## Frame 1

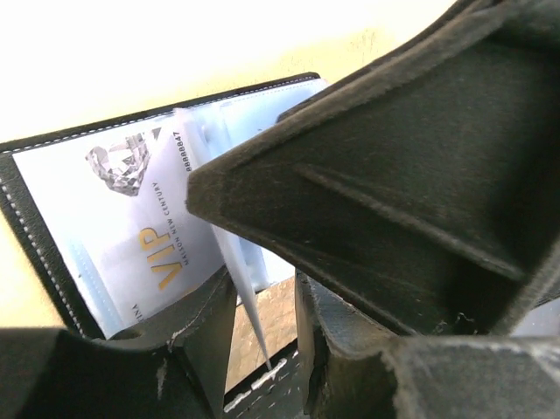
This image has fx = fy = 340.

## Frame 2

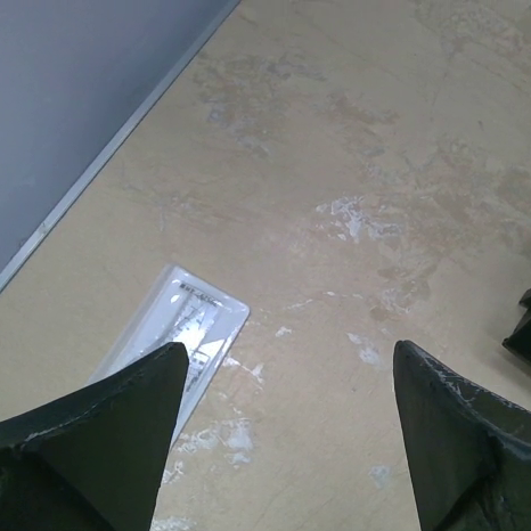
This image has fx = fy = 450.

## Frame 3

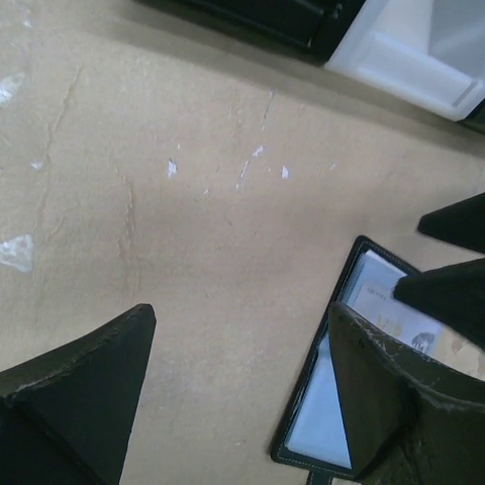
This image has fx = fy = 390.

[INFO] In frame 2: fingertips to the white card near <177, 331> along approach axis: 12.8 centimetres
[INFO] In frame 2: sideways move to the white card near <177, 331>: 10.1 centimetres left
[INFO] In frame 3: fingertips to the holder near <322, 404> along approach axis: 1.5 centimetres
